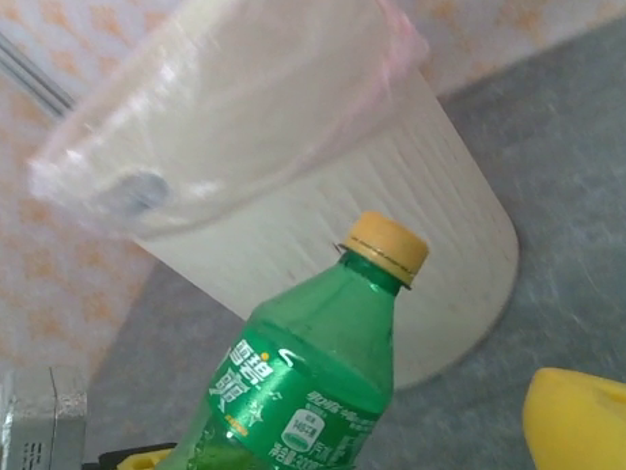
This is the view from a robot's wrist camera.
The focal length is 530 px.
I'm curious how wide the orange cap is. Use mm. 17 millimeters.
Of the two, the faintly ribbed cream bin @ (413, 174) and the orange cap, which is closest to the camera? The orange cap.
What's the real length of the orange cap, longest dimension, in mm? 29 millimeters.
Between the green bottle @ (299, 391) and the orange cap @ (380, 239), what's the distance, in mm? 63 millimeters.
